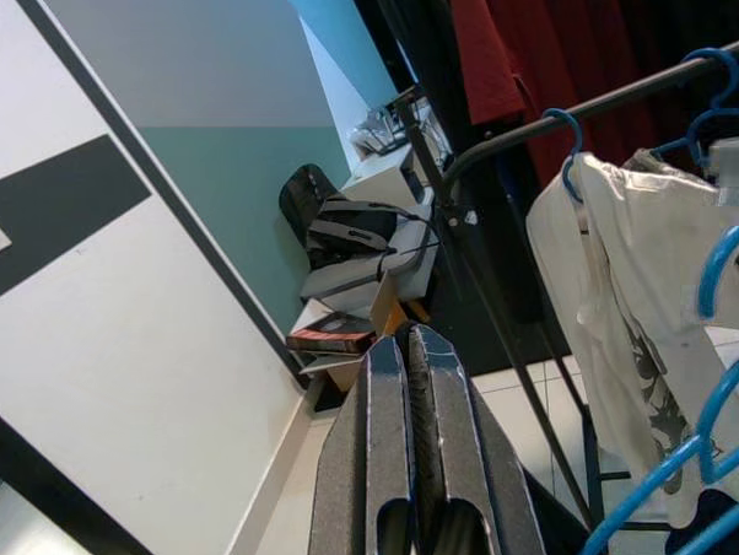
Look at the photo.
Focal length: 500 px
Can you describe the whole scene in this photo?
The view is tilted, with a dark two-jawed gripper pointing into a room with a light tiled floor. On the right, pale clothing hangs on a metal rack, while a black and grey bag and an open cardboard box sit further back. A white panel with dark trim runs along the left side.
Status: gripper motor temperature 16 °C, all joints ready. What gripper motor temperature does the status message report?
16 °C
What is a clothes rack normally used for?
Hanging clothes
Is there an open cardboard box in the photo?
Yes, there is an open cardboard box in the background.
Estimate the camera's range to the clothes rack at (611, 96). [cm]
51.9
